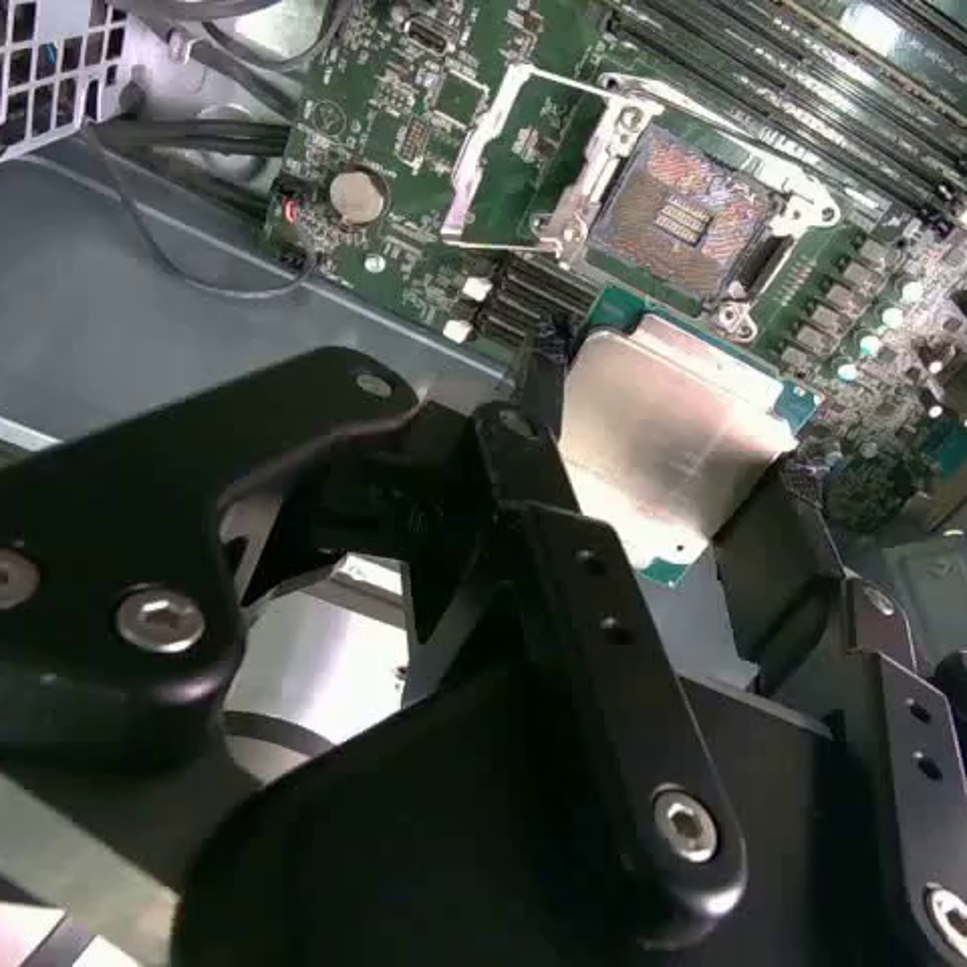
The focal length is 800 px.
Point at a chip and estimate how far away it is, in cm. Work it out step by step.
Position in the image: (675, 432)
Opposite edges: (576, 357), (739, 501)
Size in the image = √((739 − 576)² + (501 − 357)²) = 217 px
Real size ≈ 4.2 cm
Depth = focal length × real size / size in the image = 800 × 4.2 / 217 = 15.5 cm
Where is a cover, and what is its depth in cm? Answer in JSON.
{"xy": [474, 144], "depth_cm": 23.8}
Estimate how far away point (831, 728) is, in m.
0.10
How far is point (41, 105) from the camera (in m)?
0.25
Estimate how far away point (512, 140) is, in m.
0.29
